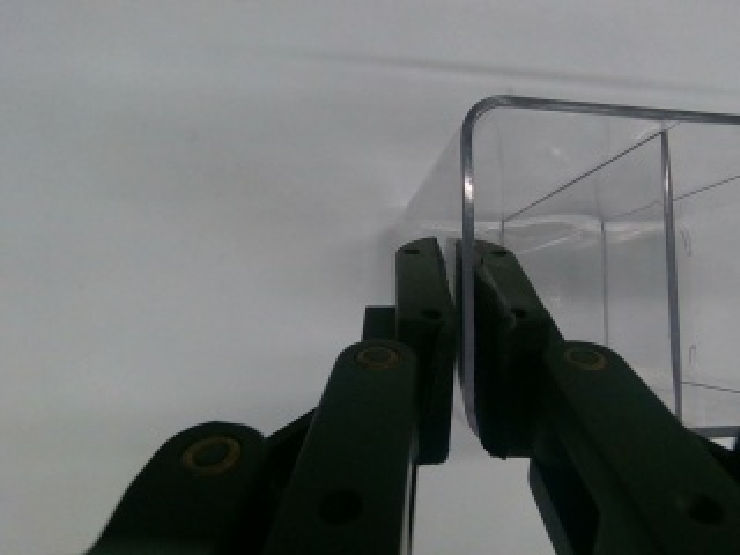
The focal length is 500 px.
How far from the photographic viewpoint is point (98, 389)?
0.609 feet

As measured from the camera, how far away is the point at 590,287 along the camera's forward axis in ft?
0.683

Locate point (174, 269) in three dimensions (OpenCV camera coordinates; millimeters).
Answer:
(-70, -3, 188)

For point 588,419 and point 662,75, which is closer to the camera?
point 588,419

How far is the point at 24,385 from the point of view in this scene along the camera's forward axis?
183mm

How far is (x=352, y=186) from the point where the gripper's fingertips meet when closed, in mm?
97

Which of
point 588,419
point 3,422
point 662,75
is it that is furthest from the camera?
point 662,75

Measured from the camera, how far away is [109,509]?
18.7cm

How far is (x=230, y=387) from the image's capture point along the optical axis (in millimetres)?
191

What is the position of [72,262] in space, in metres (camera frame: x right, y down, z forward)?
(-0.103, -0.005, 0.184)

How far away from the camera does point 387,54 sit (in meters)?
0.197

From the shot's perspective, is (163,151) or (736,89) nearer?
(163,151)

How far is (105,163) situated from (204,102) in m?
0.040

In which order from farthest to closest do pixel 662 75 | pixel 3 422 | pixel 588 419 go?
pixel 662 75 > pixel 3 422 > pixel 588 419

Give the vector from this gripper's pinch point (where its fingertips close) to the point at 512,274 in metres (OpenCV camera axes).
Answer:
(0.007, -0.003, -0.016)

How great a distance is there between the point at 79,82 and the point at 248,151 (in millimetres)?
60

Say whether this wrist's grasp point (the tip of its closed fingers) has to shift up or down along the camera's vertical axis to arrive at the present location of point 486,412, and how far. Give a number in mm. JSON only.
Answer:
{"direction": "down", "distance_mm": 22}

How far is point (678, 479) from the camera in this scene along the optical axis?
0.167ft

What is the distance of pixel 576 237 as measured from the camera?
8.08 inches

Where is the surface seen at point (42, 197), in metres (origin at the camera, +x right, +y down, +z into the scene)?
(-0.112, -0.027, 0.183)

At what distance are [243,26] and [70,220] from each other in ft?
0.306

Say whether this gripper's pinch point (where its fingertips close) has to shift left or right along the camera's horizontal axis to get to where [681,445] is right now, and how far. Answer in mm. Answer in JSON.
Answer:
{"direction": "right", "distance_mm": 16}

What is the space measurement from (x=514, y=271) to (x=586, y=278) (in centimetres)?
13.0

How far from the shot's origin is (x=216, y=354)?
190 mm

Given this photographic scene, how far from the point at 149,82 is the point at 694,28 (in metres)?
0.232

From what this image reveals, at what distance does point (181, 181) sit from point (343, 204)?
0.192ft

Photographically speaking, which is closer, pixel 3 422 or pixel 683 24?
pixel 3 422
